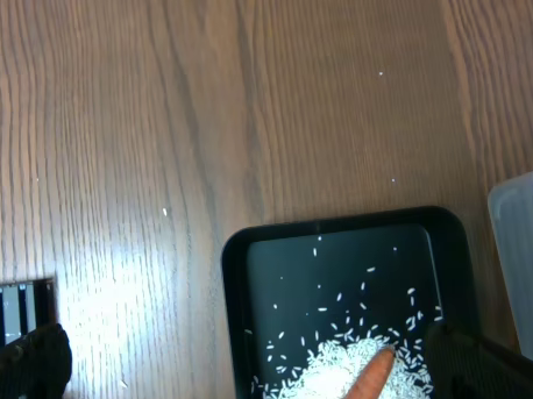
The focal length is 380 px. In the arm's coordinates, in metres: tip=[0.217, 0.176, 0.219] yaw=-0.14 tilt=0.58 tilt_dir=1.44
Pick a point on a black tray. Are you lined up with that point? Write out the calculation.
Black tray: pixel (406, 242)
Where the gripper would land: (245, 283)
Offset right in the image ≈ 0.137 m
Offset up in the image ≈ 0.036 m
Image right, in the arm's axes = (cos(yaw), sin(yaw)) = (cos(-0.14), sin(-0.14)) = (0.990, -0.140)
Image up, in the arm's axes = (-sin(yaw), cos(yaw)) = (0.140, 0.990)
Move = offset right × image right + offset up × image up = 0.137 × (0.990, -0.140) + 0.036 × (0.140, 0.990) = (0.141, 0.016) m
Target = tip + move = (0.217, 0.176) + (0.141, 0.016) = (0.358, 0.192) m
Length of the move = √(0.141² + 0.016²) = 0.142 m
Lined up (within 0.02 m)? 0.142 ≥ 0.02, so no
